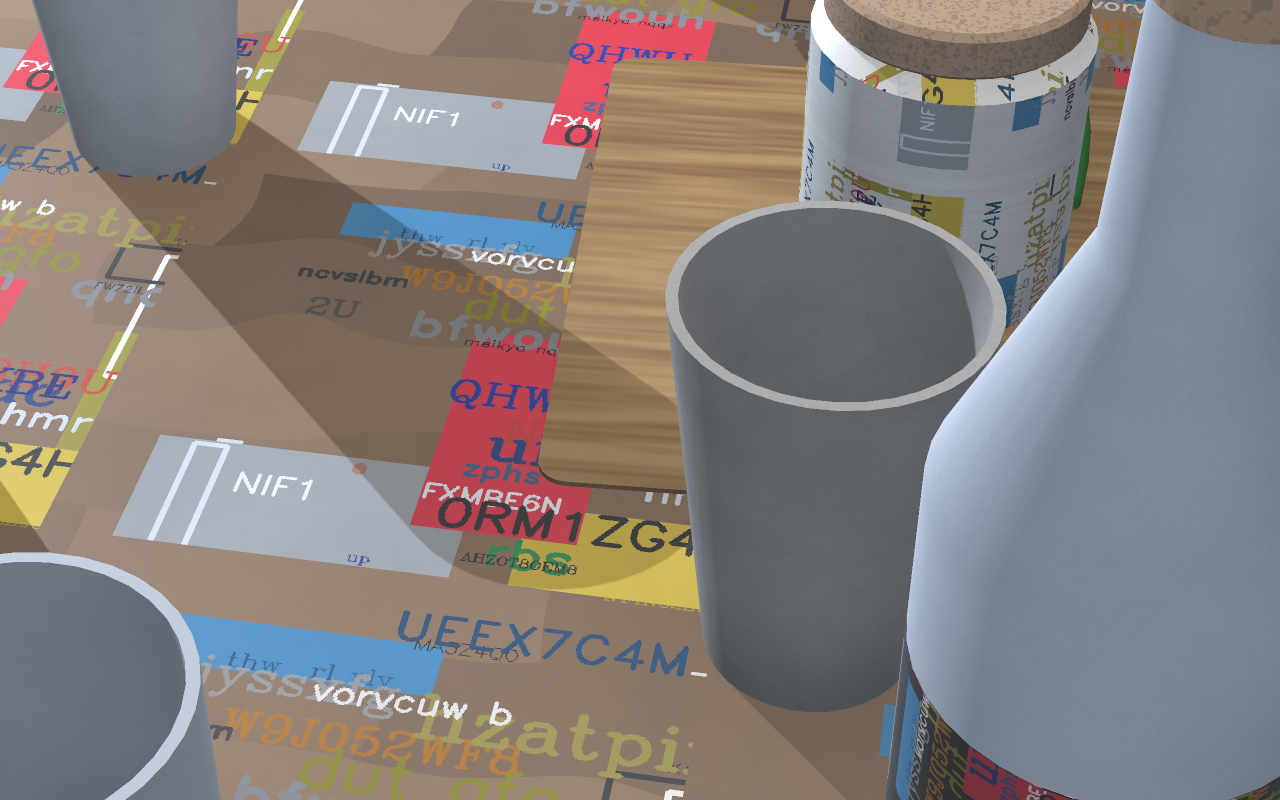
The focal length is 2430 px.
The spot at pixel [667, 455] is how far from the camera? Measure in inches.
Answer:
Looks like 27.3 inches.
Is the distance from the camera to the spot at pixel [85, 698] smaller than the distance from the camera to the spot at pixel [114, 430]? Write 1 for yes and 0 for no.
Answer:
1
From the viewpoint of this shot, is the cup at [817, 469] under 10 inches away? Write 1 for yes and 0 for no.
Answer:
0
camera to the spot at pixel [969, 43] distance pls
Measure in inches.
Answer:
Close to 26.1 inches.
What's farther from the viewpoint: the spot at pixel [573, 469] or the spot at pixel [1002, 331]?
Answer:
That would be the spot at pixel [573, 469].
